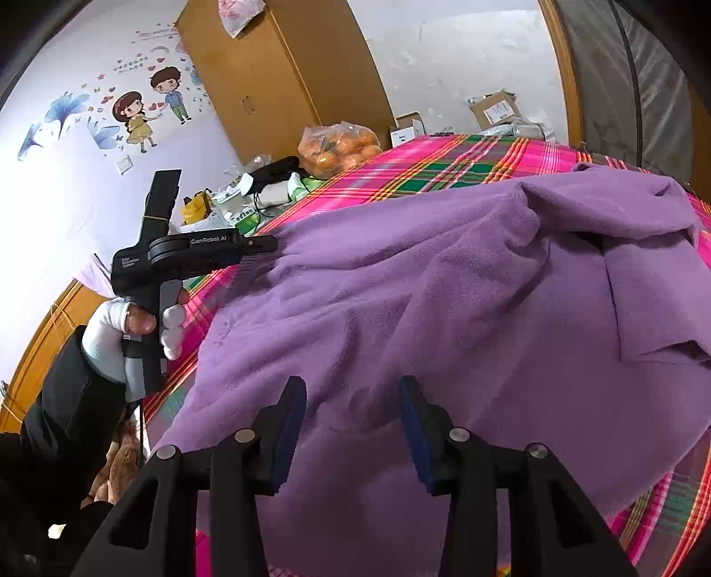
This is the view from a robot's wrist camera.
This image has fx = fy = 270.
Question: Looking from the camera, how much further away is the spot at (369,384) than the spot at (167,502) in metres? Answer in a sentence.
Answer: I'd say 0.104 m.

Question: Looking from the camera, how much further away is the spot at (304,187) than the spot at (422,333) in metres? Answer in a sentence.
Answer: I'd say 0.616 m.

Question: Looking from the camera, how much further away is the spot at (372,214) than the spot at (529,230) in metres? Answer in a sentence.
Answer: I'd say 0.113 m.

Question: Give me the range from the camera to the spot at (345,247). Measure in metres. Answer in a sentence.
Answer: The camera is 0.239 m from the spot at (345,247).

